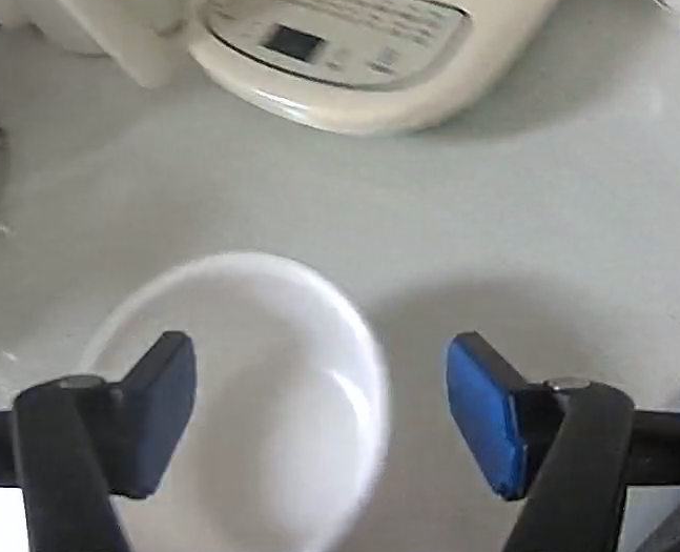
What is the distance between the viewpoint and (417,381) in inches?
10.89

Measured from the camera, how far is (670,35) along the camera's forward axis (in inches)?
11.48

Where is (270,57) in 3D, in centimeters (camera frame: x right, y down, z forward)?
(-3.0, -9.3, 32.3)

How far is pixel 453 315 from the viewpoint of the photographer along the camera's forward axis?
282mm

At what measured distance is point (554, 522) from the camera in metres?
0.068

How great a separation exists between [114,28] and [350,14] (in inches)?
4.34

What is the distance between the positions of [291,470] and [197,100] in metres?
0.198

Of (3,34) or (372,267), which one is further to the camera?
(3,34)

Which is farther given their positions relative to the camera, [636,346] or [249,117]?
[249,117]

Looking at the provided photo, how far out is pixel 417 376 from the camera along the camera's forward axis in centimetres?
27.8

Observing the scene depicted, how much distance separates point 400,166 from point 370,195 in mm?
17

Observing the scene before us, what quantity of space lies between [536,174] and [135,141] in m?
0.206

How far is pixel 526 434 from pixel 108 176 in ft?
1.059

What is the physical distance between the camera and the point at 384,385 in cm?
22.8

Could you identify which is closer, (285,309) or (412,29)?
(285,309)

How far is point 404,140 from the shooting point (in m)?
0.321

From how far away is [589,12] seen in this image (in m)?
0.312

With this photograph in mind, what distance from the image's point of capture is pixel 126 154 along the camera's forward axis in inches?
15.06

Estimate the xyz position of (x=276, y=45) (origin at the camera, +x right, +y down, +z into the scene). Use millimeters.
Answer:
(-27, -99, 324)

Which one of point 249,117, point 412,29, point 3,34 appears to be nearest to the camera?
point 412,29

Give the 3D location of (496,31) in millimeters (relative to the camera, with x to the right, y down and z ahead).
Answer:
(61, -93, 284)

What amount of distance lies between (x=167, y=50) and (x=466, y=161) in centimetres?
15.7

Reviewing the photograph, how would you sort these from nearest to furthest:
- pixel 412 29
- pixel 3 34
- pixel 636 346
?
pixel 636 346 < pixel 412 29 < pixel 3 34
